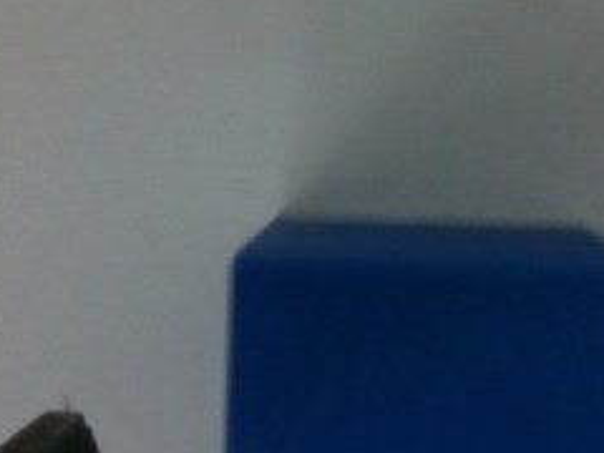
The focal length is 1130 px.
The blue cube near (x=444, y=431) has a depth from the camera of 124 millimeters.
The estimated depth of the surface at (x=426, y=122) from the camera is 171 millimeters.
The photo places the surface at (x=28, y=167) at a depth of 174 millimeters.
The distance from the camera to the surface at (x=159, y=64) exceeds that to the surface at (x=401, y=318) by 48 millimeters.
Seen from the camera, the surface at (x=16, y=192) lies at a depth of 174 millimeters.
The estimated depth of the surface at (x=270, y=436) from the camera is 126 millimeters.
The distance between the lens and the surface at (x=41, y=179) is 174 millimeters.
